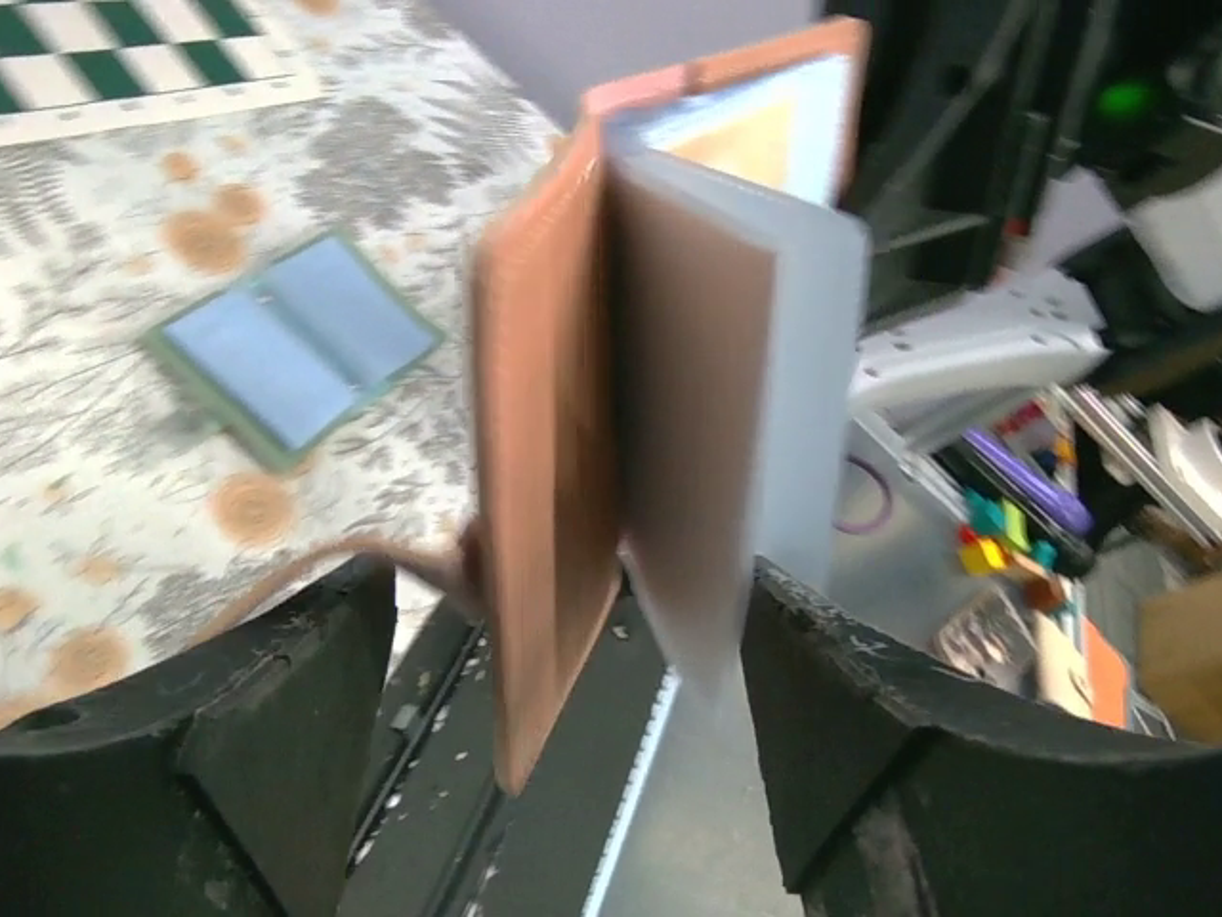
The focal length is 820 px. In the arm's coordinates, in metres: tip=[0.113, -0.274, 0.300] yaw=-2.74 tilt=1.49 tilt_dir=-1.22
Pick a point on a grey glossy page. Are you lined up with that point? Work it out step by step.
Grey glossy page: at (739, 262)
Where the gripper would land, going straight down: (199, 830)
Offset right in the picture ≈ -0.010 m (measured parallel to the ground, though from here the point appears right of the landing spot)
Offset up in the picture ≈ 0.018 m
Picture right, in the arm's axes = (cos(yaw), sin(yaw)) = (cos(-2.74), sin(-2.74)) = (-0.920, -0.391)
Picture up, in the arm's axes = (-sin(yaw), cos(yaw)) = (0.391, -0.920)
Move = offset right · picture right + offset up · picture up = -0.010 · (-0.920, -0.391) + 0.018 · (0.391, -0.920) = (0.016, -0.013) m
Goal = tip + move = (0.113, -0.274) + (0.016, -0.013) = (0.129, -0.287) m
Distance to move = √(0.016² + (-0.013)²) = 0.021 m
Lined up (within 0.02 m)? 0.021 ≥ 0.02, so no
